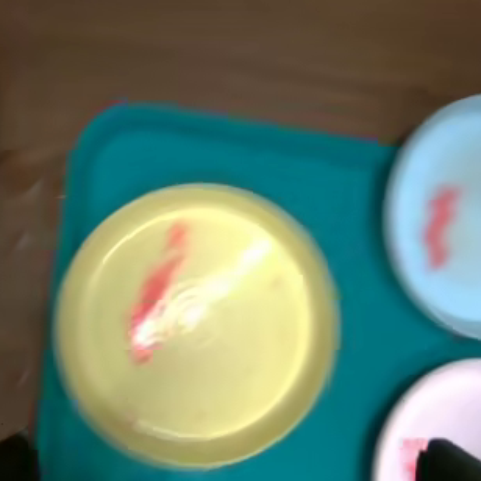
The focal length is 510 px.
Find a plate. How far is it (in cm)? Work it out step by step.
Pixel: (199, 314)
Edge pixels: (95, 427), (297, 225)
Span in the image = sqrt((297 - 95)^2 + (427 - 225)^2) = 286 px
Actual span ≈ 19.4 cm
Depth = focal length * actual span / span in the image = 510 * 19.4 / 286 = 34.6 cm
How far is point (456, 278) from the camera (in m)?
0.400
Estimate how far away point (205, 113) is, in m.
0.375
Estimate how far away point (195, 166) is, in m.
0.368
